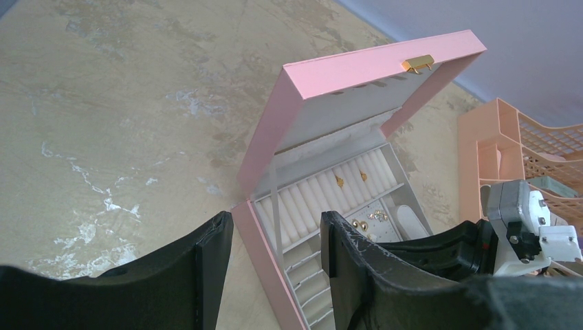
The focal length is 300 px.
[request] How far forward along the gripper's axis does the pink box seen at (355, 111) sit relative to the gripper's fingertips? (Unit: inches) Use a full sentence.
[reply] Along where the gripper points, the separation between its tips and the pink box seen at (355, 111) is 6.4 inches.
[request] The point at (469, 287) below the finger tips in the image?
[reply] Yes.
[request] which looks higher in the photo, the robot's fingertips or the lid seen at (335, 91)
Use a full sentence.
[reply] In the photo, the lid seen at (335, 91) appears higher than the robot's fingertips.
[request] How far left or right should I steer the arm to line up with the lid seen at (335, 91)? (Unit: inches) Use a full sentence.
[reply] The side-to-side move that centers the gripper on the lid seen at (335, 91) is 1.3 inches right.
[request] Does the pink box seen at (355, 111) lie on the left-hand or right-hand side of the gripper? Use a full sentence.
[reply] In the photo, the pink box seen at (355, 111) is found to the right of the gripper.
